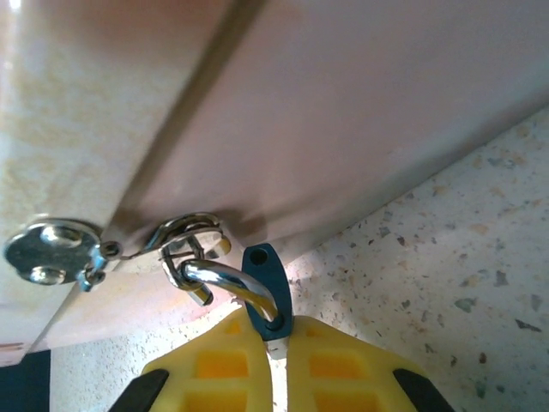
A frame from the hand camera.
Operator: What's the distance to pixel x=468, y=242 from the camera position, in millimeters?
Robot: 77 millimeters
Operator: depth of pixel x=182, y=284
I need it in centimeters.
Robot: 7.6 centimeters
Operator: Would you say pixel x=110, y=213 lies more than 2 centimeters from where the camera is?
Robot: yes
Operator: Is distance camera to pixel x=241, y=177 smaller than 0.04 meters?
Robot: no
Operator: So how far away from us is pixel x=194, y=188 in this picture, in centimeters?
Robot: 6.5 centimeters
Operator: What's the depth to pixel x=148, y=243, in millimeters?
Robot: 74 millimeters
